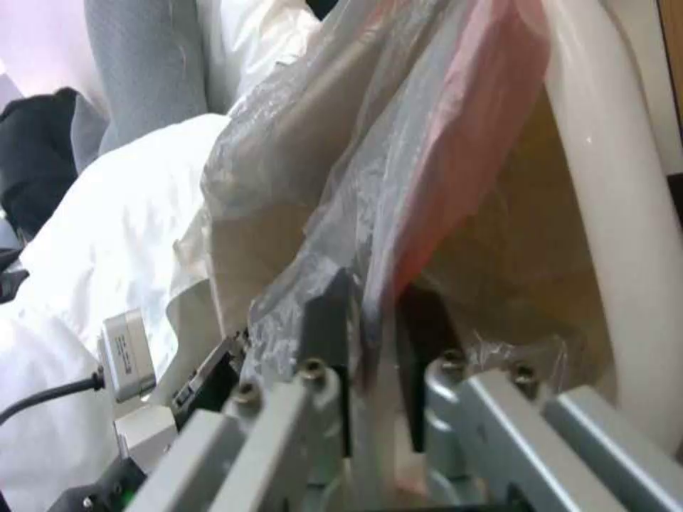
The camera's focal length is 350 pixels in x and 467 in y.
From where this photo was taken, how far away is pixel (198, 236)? Around 34.6cm
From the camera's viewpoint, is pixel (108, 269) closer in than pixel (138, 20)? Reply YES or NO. YES
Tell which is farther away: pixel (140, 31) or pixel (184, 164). Pixel (140, 31)
